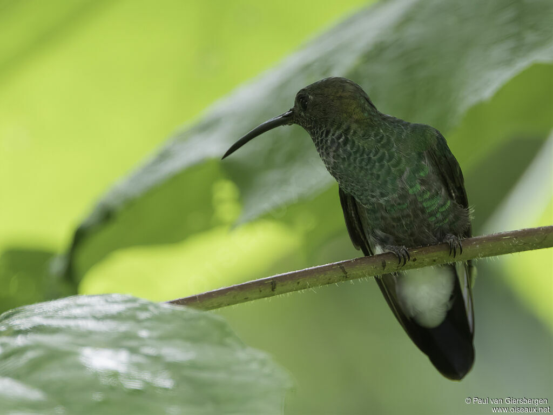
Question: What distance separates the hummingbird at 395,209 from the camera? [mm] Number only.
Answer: 248

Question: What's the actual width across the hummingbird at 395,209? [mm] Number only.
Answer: 36

